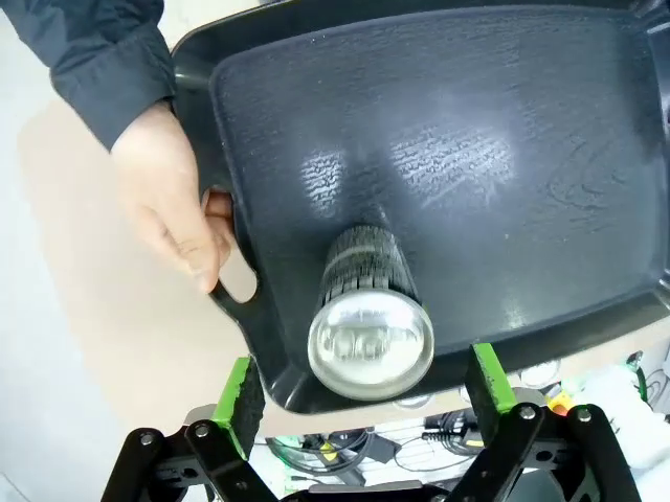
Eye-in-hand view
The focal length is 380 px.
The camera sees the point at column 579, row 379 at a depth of 0.687 meters.
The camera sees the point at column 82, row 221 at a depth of 0.474 meters.
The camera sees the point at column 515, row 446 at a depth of 0.078 meters.
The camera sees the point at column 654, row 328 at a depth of 0.499 meters.
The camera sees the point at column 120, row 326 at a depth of 0.524 meters.
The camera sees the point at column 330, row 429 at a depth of 0.565 meters.
